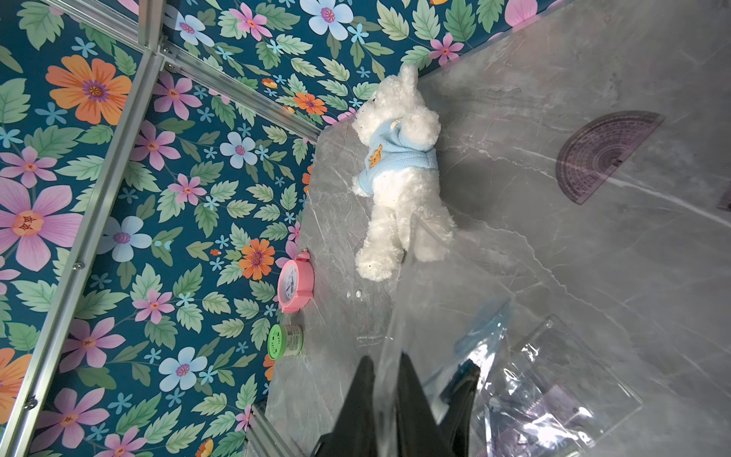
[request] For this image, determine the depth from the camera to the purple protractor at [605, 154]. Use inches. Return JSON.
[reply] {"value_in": 10.5}
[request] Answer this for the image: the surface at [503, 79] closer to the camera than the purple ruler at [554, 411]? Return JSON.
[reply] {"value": false}
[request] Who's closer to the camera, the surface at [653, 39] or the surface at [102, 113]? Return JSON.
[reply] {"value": "surface at [653, 39]"}
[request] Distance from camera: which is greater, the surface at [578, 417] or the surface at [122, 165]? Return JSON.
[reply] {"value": "surface at [122, 165]"}
